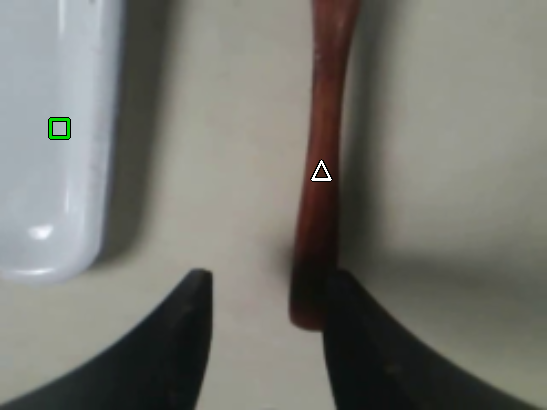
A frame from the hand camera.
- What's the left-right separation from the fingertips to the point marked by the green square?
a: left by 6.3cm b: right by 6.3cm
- a
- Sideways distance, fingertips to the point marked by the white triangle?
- Right by 1.4cm
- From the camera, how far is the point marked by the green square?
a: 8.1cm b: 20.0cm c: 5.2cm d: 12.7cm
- d
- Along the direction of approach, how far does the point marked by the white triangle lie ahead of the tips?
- 0.8cm
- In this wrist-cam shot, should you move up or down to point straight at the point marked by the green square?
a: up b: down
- a
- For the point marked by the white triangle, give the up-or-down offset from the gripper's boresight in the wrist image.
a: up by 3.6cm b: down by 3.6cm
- a
